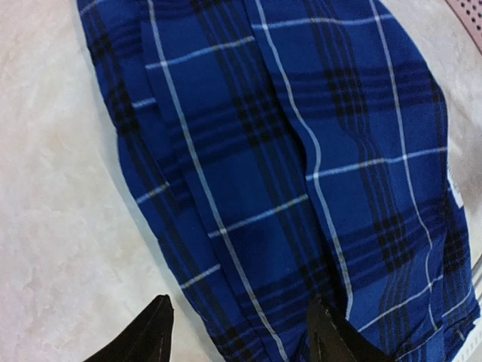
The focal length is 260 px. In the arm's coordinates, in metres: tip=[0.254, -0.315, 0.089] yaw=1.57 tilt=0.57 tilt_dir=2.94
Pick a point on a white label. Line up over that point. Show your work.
White label: pixel (456, 191)
Where the gripper would land: (226, 270)
Offset right in the image ~ 0.212 m
Offset up in the image ~ 0.050 m
Image right, in the arm's axes = (cos(yaw), sin(yaw)) = (cos(1.57), sin(1.57)) = (0.001, 1.000)
Image up, in the arm's axes = (-sin(yaw), cos(yaw)) = (-1.000, 0.001)
Move = offset right * image right + offset up * image up = 0.212 * (0.001, 1.000) + 0.050 * (-1.000, 0.001) = (-0.050, 0.212) m
New position = tip + move = (0.254, -0.315) + (-0.050, 0.212) = (0.204, -0.103) m
Distance to move = sqrt((-0.050)**2 + 0.212**2) = 0.218 m
Lined up already (within 0.02 m)? 0.218 >= 0.02, so no
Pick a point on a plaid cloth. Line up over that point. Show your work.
Plaid cloth: pixel (280, 124)
Where the gripper would land: (226, 270)
Offset right in the image ~ 0.036 m
Offset up in the image ~ 0.097 m
Image right, in the arm's axes = (cos(yaw), sin(yaw)) = (cos(1.57), sin(1.57)) = (0.001, 1.000)
Image up, in the arm's axes = (-sin(yaw), cos(yaw)) = (-1.000, 0.001)
Move = offset right * image right + offset up * image up = 0.036 * (0.001, 1.000) + 0.097 * (-1.000, 0.001) = (-0.097, 0.036) m
New position = tip + move = (0.254, -0.315) + (-0.097, 0.036) = (0.157, -0.279) m
Distance to move = sqrt((-0.097)**2 + 0.036**2) = 0.103 m
Lined up already (within 0.02 m)? 0.103 >= 0.02, so no
